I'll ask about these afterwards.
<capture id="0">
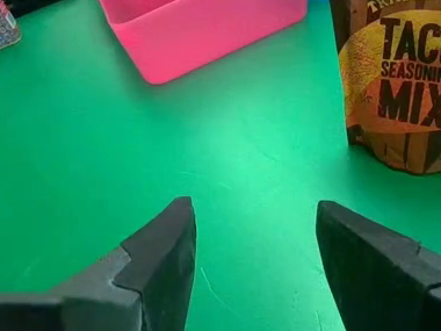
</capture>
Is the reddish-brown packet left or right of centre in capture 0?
right
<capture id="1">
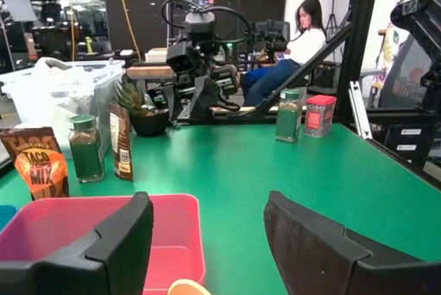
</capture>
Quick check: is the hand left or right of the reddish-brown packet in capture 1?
right
